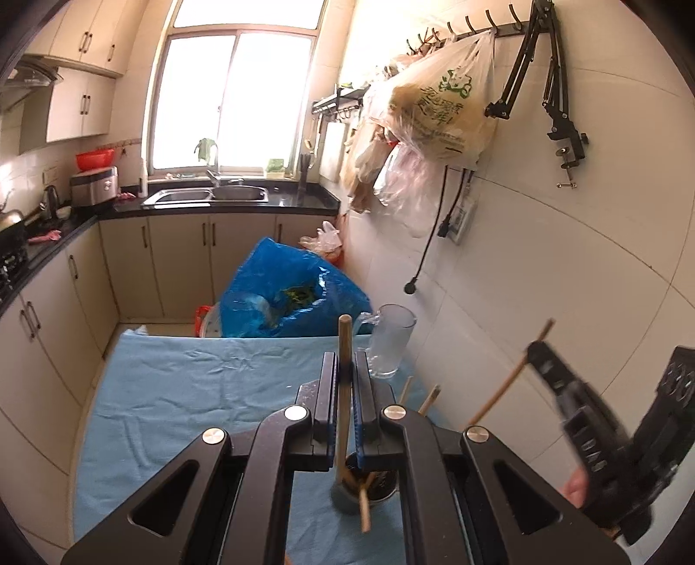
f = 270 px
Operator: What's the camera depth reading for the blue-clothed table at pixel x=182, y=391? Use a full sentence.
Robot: From where the picture was taken, the blue-clothed table at pixel x=182, y=391 is about 417 mm away.
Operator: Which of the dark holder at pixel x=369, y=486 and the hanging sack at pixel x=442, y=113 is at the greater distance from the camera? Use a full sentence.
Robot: Between the dark holder at pixel x=369, y=486 and the hanging sack at pixel x=442, y=113, the more distant from the lens is the hanging sack.
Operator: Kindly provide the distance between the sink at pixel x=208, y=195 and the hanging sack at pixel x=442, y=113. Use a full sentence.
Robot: distance from the sink at pixel x=208, y=195 to the hanging sack at pixel x=442, y=113 is roughly 1389 mm
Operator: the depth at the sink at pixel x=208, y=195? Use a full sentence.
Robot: The z-distance from the camera to the sink at pixel x=208, y=195 is 1350 mm.
